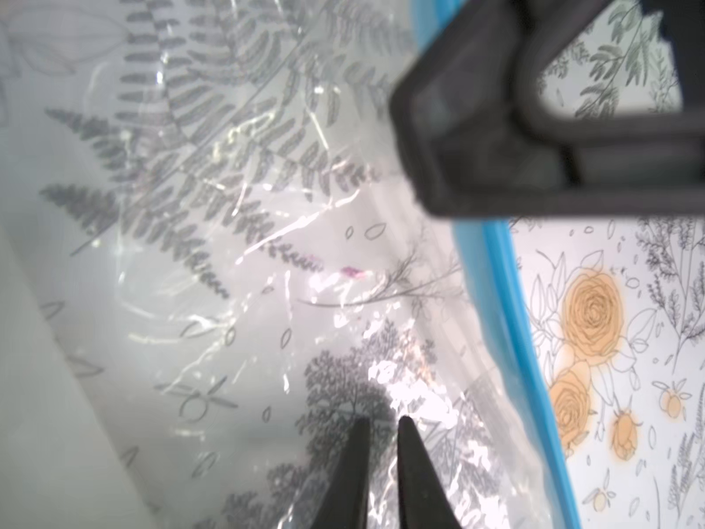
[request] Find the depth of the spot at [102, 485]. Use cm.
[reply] 8.2 cm
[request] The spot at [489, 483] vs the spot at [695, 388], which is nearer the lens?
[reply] the spot at [489, 483]
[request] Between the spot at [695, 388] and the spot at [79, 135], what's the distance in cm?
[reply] 27.5 cm
